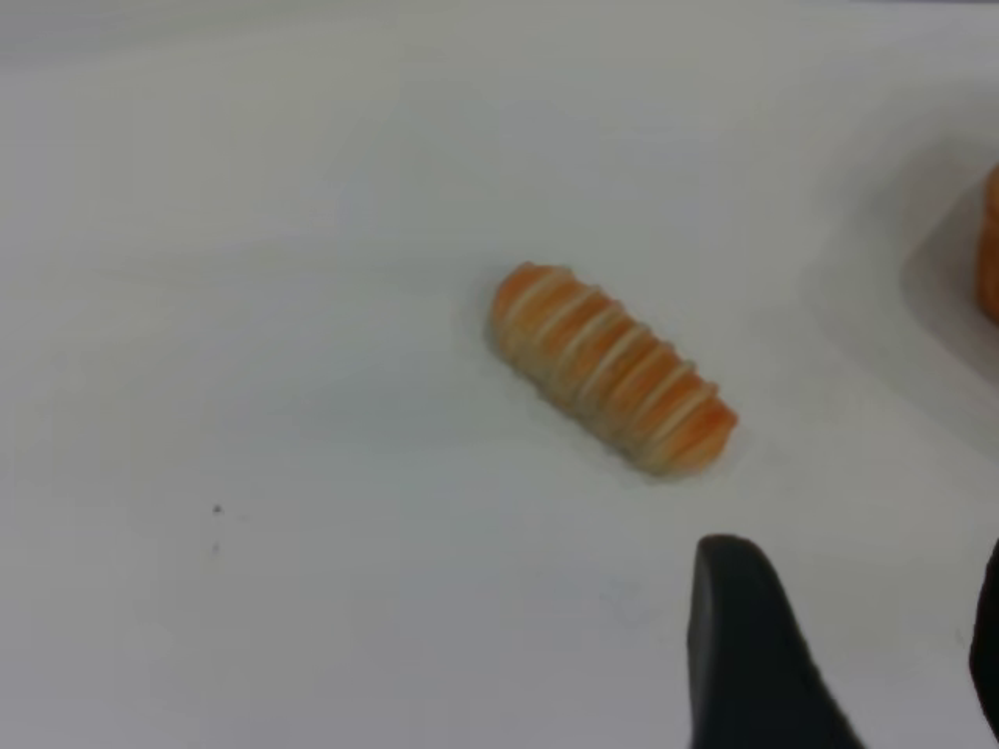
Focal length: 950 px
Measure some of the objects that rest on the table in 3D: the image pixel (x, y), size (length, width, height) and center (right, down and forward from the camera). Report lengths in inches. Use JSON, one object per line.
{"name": "orange round object", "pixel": [606, 369], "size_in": [5.6, 2.2, 1.6], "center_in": [2.2, 0.0, 20.0]}

